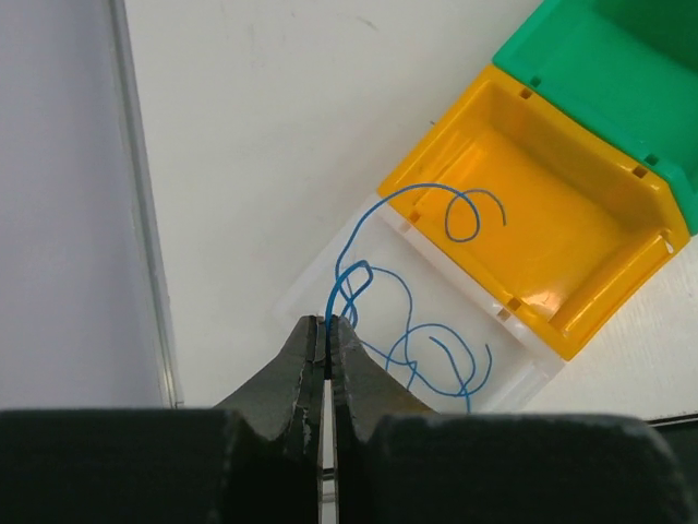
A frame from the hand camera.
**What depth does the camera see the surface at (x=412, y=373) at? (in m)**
0.400 m.

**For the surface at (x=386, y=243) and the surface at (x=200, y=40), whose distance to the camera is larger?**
The surface at (x=200, y=40).

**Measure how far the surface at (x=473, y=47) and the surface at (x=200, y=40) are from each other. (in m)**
0.288 m.

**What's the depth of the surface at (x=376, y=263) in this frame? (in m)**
0.420 m.

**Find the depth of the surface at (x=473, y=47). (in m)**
0.417 m.

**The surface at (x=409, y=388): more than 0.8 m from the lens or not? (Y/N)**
N.

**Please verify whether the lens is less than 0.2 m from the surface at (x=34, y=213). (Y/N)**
N.

